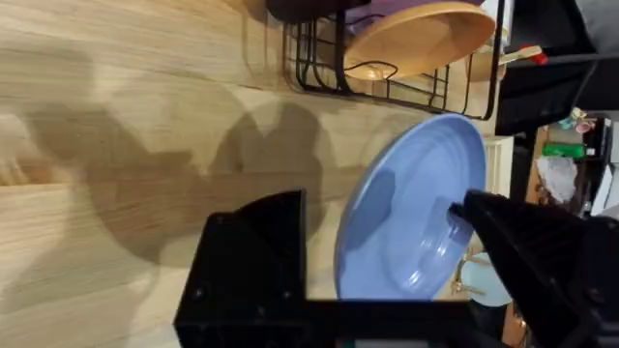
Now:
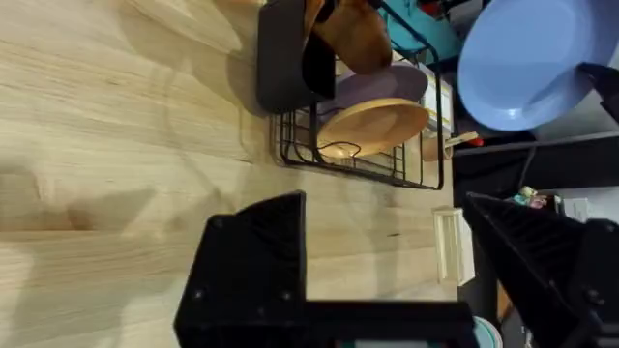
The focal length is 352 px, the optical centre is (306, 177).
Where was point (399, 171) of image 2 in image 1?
[440, 95]
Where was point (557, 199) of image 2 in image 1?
[607, 122]
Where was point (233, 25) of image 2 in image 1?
out of view
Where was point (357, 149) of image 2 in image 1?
[393, 70]
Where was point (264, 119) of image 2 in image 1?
[276, 30]
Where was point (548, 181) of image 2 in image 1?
[603, 101]
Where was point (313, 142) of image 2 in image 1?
[339, 62]
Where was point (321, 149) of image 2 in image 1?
[348, 70]
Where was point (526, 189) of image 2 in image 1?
[575, 111]
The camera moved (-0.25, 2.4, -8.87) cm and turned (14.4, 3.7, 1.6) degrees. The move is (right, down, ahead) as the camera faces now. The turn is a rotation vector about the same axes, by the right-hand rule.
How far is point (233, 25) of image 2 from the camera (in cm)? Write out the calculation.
Same point in image 1: out of view, so can't triangulate
Depth by eye: about 47.6 cm
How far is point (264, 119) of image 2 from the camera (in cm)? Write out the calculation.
Same point in image 1: (276, 30)
Lens distortion: small
Without the rotation = (276, 30) rotated by (-14.4, -3.7, -1.6) degrees = (253, 126)
Parallax in x = 253 - 264 = -11 px
Pixels from centre = 253 - 306 = -53 px
Depth = (focal length * move right - pixels from centre * move ahead) / parallax = (352 * (-0.25) - (-53) * (-8.87)) / (-11) = (-88 - 470.11) / (-11) = -558.11 / (-11) = 50.7 cm
